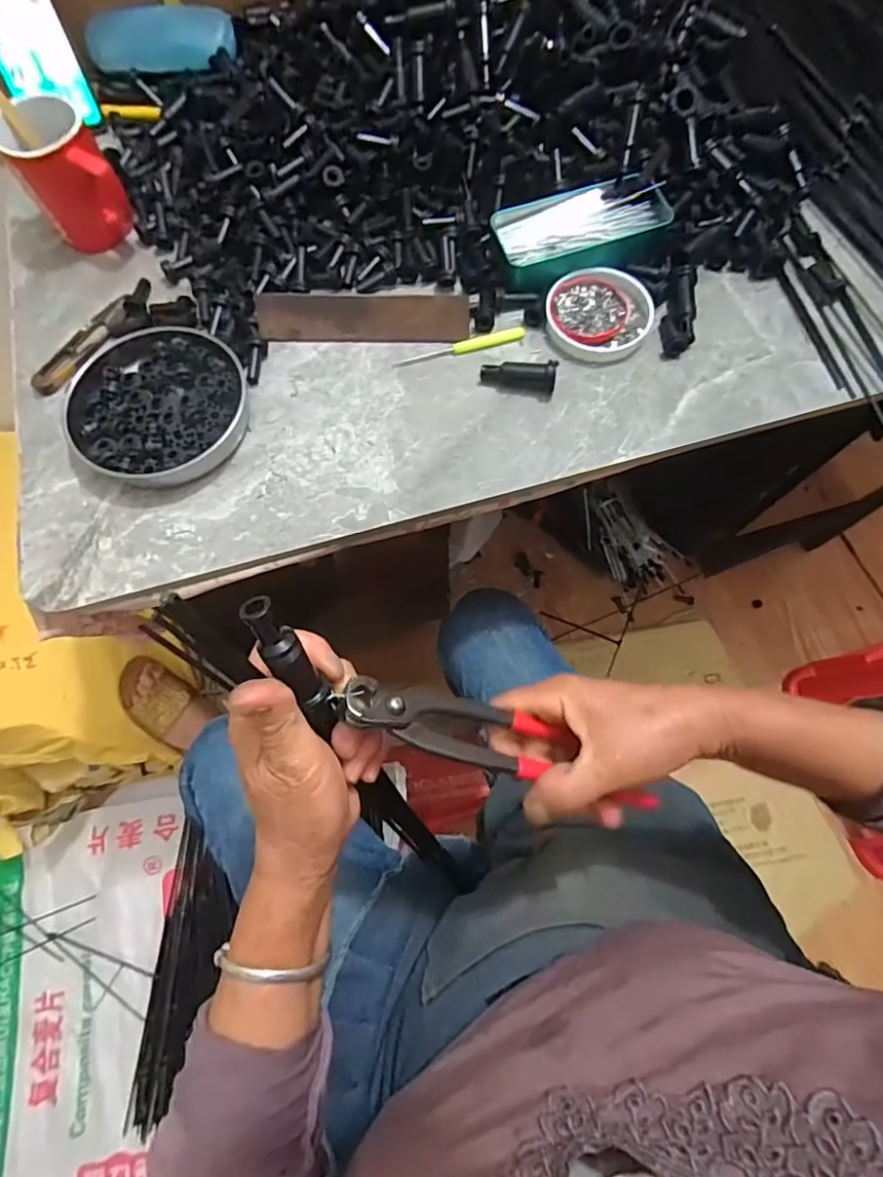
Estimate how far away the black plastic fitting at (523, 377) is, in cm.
45.2
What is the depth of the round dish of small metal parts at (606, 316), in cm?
46.7
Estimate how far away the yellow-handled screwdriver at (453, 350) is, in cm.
47.2
